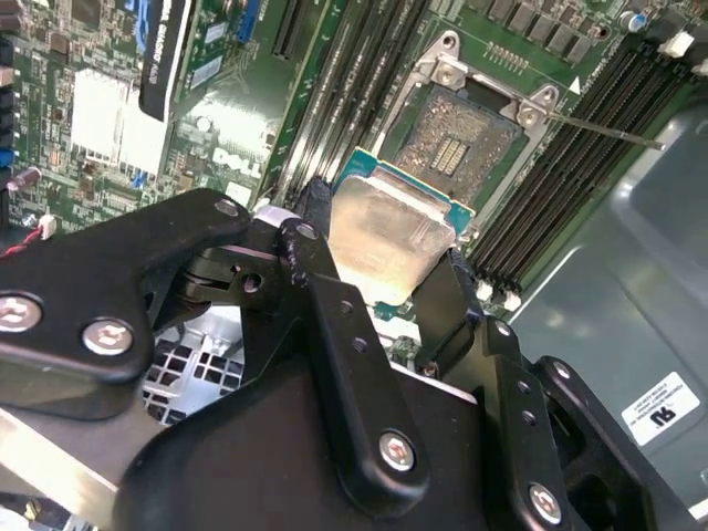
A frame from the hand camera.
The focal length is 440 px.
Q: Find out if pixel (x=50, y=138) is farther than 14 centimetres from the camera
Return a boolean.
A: True
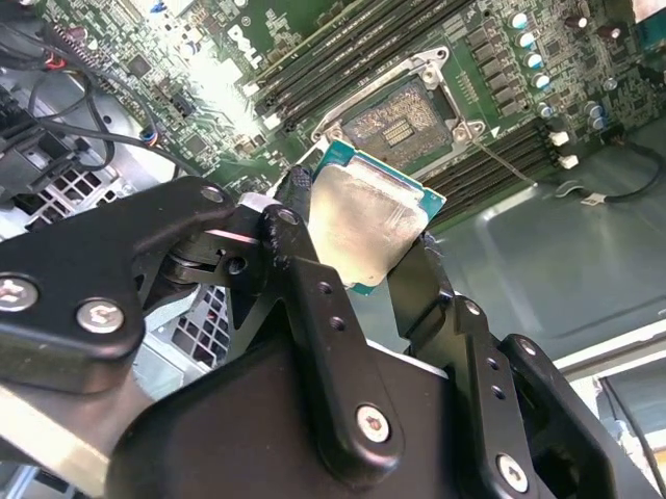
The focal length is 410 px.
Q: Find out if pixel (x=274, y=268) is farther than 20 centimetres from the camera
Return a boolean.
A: False
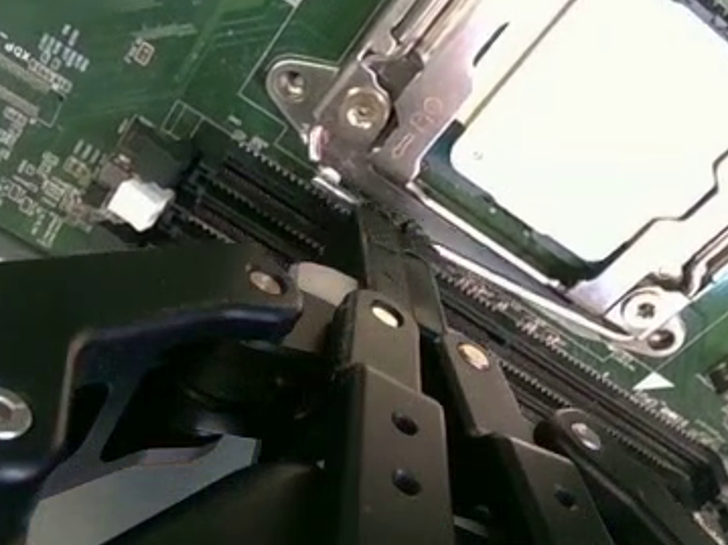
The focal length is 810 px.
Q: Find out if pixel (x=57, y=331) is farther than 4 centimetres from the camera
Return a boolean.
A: True
